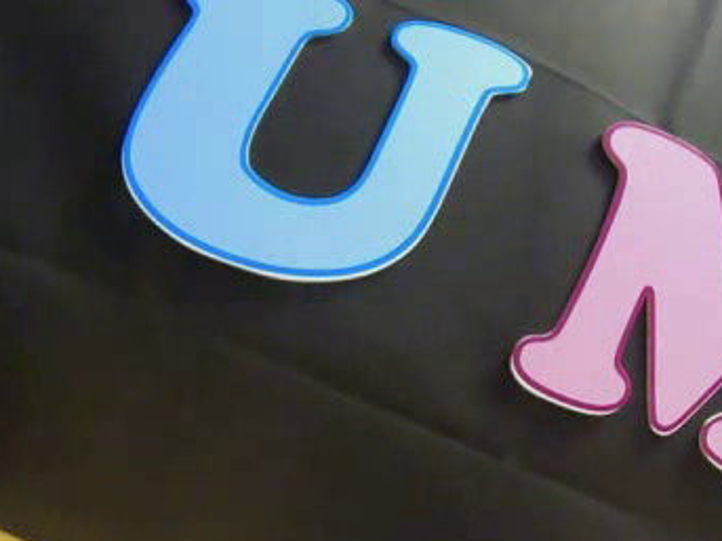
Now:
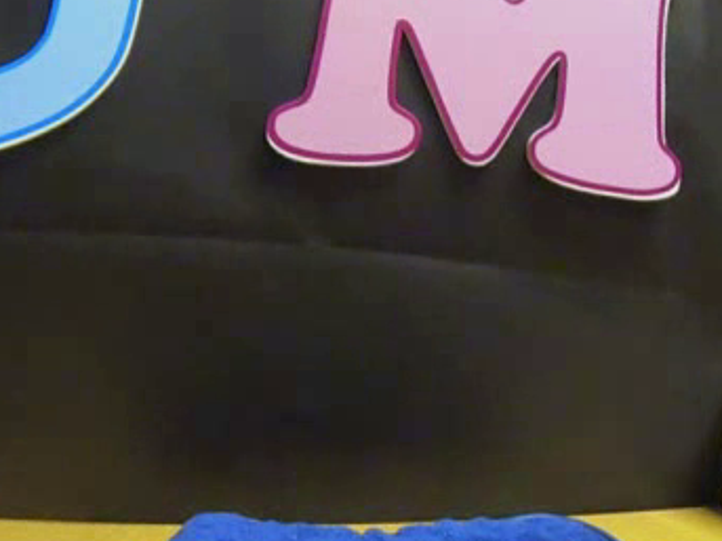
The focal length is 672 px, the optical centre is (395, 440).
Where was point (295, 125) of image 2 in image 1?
[536, 357]
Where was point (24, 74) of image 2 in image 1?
[326, 215]
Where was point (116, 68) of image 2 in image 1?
[409, 246]
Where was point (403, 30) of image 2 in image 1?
[646, 296]
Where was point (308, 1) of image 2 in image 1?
[582, 238]
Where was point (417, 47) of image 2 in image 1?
[652, 315]
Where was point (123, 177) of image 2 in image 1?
[379, 346]
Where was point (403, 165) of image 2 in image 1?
[605, 418]
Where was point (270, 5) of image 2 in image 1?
[549, 226]
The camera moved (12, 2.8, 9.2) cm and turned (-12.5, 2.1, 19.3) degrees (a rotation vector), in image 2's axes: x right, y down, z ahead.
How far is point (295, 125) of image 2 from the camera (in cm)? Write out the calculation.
Match in image 1: (536, 357)
Lens distortion: too large to triangulate
Depth by eye ~ 44.7 cm
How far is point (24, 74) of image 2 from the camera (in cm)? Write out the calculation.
Match in image 1: (326, 215)
Lens distortion: too large to triangulate
Depth by eye ~ 38.8 cm
